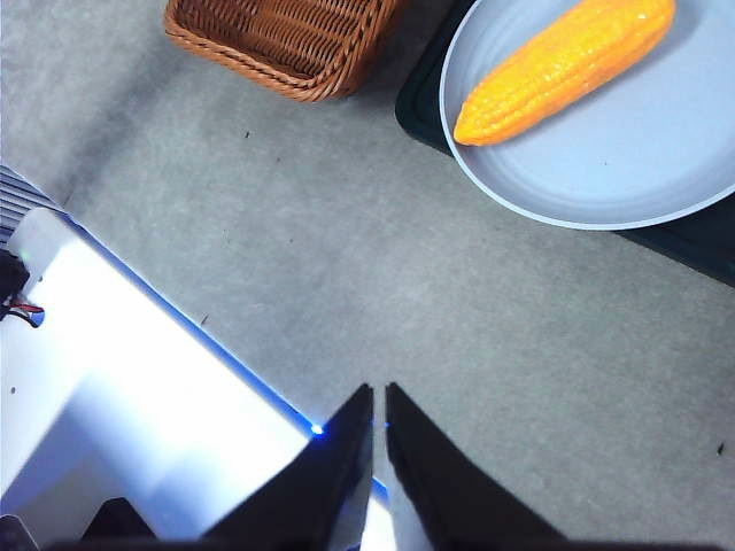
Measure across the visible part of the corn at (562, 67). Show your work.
Real span: about 4.3 cm
Opposite edges: (539, 33), (581, 96)
Apparent span = sqrt((581 - 539)^2 + (96 - 33)^2) = 76 px
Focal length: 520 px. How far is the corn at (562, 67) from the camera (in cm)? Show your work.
Distance = focal length * real span / apparent span = 520 * 4.3 / 76 = 29.4 cm
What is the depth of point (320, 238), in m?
0.387
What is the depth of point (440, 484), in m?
0.076
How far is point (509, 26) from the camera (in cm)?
34.9
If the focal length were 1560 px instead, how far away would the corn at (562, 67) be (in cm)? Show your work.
Distance = focal length * real span / apparent span = 1560 * 4.3 / 76 = 88.3 cm
